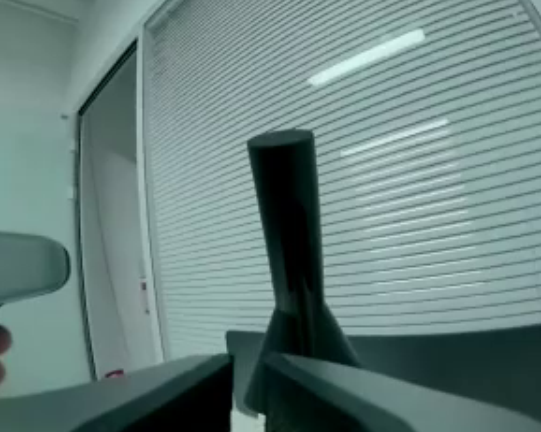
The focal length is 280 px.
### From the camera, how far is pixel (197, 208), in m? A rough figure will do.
Depth: 0.85 meters.

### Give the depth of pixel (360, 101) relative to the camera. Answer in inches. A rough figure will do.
Pixel (360, 101) sits about 23 inches away.

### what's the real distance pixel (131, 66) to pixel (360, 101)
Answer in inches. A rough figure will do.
approx 53 inches

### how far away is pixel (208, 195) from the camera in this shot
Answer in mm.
The camera is 821 millimeters from pixel (208, 195).

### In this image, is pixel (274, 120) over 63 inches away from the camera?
no

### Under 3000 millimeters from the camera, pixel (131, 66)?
yes

